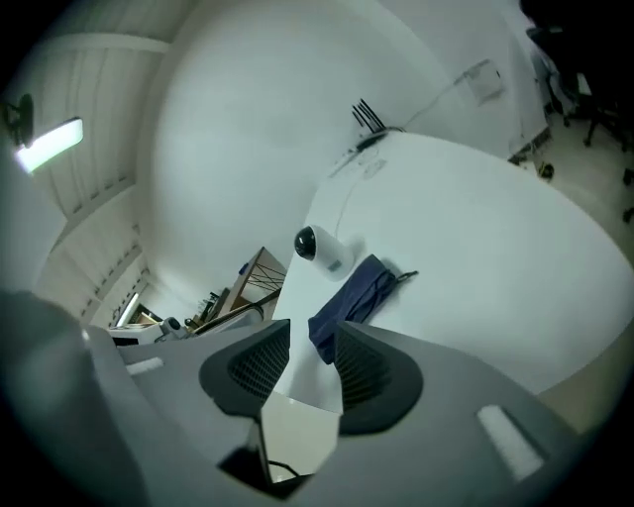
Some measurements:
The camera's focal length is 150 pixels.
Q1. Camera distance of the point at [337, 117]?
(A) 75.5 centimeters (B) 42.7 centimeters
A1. A

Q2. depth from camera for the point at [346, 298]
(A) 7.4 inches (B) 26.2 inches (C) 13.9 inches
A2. A

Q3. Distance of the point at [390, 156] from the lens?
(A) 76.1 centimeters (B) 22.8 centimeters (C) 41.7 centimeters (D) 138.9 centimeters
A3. C

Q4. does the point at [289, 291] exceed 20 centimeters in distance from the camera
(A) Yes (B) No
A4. A

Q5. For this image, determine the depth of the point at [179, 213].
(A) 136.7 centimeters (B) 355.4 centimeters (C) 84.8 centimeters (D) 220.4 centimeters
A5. A

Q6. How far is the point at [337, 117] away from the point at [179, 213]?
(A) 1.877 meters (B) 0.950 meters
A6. A

